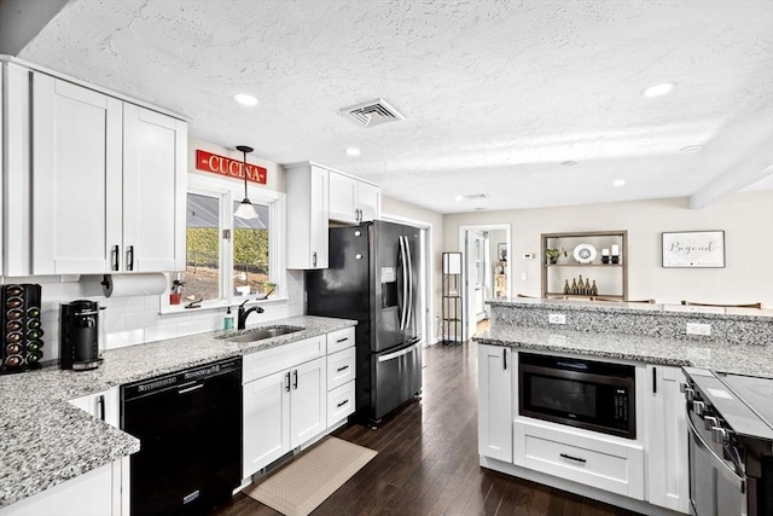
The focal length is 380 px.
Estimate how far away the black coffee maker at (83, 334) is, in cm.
188.0
